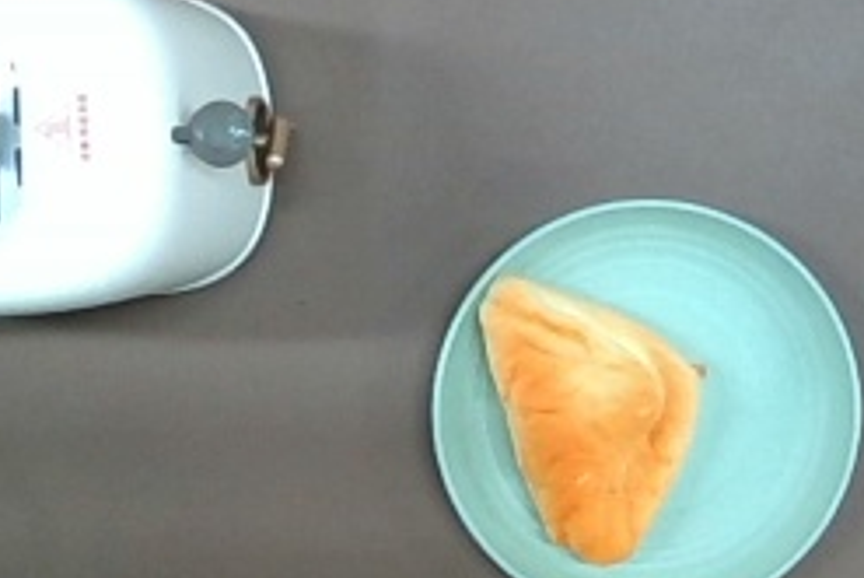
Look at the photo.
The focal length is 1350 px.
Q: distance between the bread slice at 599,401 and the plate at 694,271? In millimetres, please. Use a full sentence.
Measured in 3D, the distance from the bread slice at 599,401 to the plate at 694,271 is 82 mm.

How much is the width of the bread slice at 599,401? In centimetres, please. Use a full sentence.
Side to side, the width of the bread slice at 599,401 is about 9.4 cm.

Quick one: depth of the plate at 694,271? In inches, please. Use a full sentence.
The plate at 694,271 has a depth from the camera of 25.2 in.

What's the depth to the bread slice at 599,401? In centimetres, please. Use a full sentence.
The estimated depth of the bread slice at 599,401 from the camera is 60.2 cm.

